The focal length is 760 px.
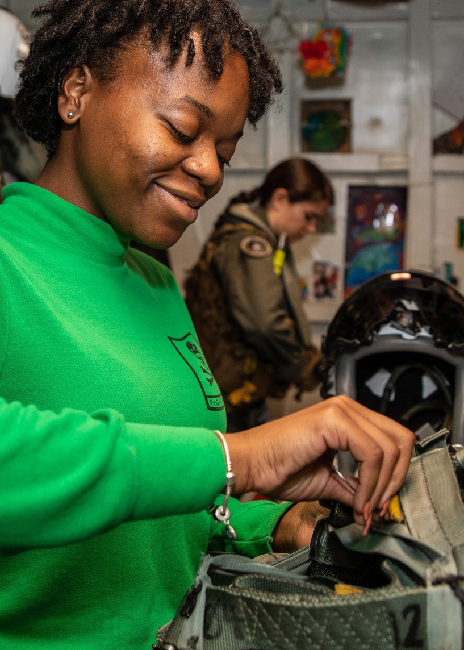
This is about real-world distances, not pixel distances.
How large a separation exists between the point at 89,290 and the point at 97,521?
15.9 inches

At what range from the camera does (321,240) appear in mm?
4406

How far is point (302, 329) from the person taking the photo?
339 cm

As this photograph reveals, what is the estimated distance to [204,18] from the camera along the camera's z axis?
3.11ft

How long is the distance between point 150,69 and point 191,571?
2.14ft

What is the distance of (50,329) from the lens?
88cm

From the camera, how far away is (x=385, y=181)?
4.35 metres

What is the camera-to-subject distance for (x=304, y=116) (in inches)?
173

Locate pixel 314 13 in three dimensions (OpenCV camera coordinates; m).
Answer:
(0.48, -1.79, 4.35)

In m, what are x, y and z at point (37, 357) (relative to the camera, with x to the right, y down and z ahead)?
(-0.22, 0.04, 0.87)

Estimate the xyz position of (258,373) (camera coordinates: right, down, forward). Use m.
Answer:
(0.11, 0.21, 3.33)

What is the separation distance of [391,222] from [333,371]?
279 cm

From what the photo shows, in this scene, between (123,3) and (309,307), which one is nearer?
(123,3)

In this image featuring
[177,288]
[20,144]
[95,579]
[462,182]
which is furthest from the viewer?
[462,182]

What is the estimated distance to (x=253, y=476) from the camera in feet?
2.36

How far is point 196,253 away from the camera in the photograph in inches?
175

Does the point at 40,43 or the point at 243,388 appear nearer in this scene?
the point at 40,43

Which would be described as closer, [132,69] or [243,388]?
[132,69]

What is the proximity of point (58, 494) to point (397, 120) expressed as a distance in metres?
4.12

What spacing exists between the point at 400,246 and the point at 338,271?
14.8 inches

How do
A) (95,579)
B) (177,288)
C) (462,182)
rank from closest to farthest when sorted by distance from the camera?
(95,579)
(177,288)
(462,182)

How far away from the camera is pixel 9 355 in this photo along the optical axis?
864 mm

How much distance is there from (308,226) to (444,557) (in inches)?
113
